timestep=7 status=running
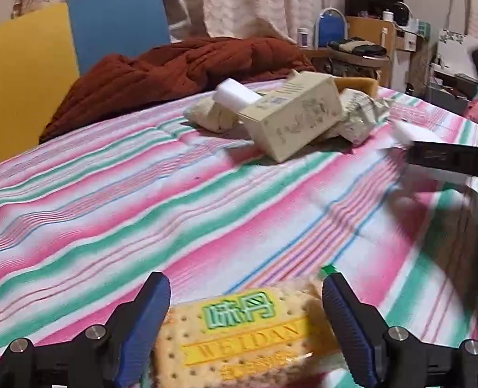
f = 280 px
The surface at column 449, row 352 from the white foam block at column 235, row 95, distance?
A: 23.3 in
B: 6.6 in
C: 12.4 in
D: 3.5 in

C: 12.4 in

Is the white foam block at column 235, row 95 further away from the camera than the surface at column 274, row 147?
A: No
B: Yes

B: Yes

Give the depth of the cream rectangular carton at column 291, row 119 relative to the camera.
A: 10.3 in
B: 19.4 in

A: 10.3 in

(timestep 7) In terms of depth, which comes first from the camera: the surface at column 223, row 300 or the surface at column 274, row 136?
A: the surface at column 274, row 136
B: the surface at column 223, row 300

B: the surface at column 223, row 300

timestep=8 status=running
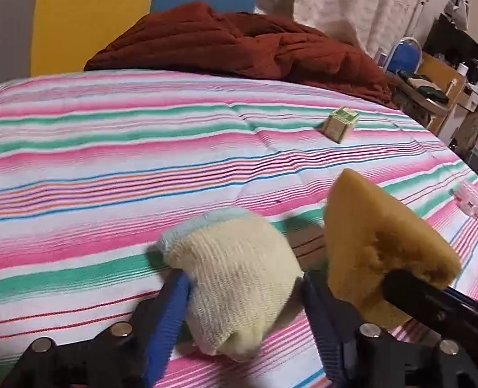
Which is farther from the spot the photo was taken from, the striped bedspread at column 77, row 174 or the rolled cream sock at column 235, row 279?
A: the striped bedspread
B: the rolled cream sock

A: the striped bedspread

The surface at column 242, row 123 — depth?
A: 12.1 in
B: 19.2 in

A: 12.1 in

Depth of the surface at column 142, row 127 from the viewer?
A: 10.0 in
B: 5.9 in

A: 10.0 in

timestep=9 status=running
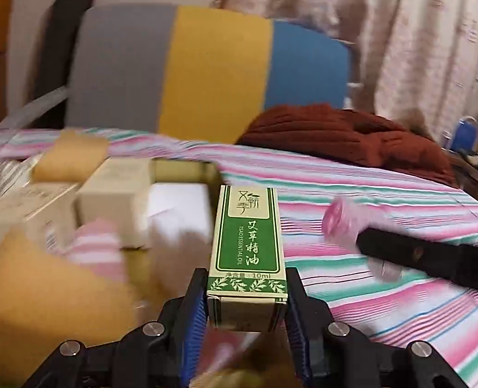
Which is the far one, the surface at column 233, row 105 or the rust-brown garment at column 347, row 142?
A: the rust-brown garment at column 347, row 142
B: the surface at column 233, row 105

B: the surface at column 233, row 105

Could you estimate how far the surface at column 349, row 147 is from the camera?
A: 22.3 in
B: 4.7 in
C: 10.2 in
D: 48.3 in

A: 22.3 in

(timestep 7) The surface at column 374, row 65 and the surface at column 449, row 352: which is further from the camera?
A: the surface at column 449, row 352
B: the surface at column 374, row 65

B: the surface at column 374, row 65

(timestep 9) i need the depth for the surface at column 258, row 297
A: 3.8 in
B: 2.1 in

A: 3.8 in

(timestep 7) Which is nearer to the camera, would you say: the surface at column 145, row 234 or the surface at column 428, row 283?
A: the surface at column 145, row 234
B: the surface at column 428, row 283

B: the surface at column 428, row 283

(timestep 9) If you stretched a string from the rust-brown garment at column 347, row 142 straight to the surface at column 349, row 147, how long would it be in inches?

0.5 in.

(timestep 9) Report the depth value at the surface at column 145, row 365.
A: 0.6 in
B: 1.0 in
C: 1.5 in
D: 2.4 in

D: 2.4 in

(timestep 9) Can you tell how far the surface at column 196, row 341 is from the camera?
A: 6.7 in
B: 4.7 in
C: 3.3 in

C: 3.3 in

